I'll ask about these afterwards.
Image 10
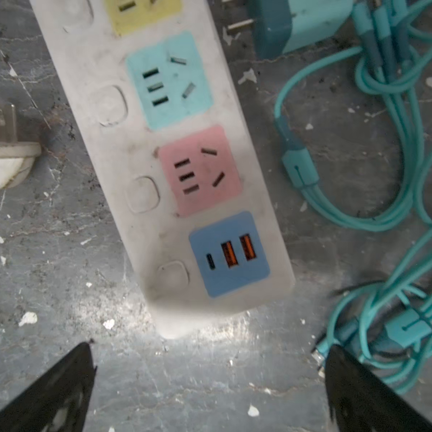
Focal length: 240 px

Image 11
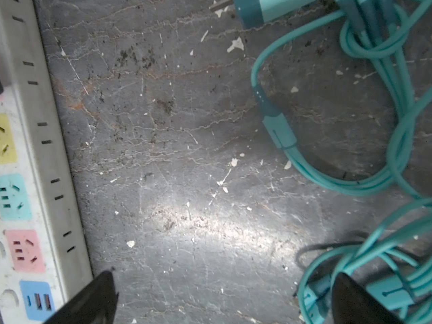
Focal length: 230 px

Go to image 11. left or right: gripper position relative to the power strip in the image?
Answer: right
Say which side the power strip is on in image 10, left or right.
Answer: left
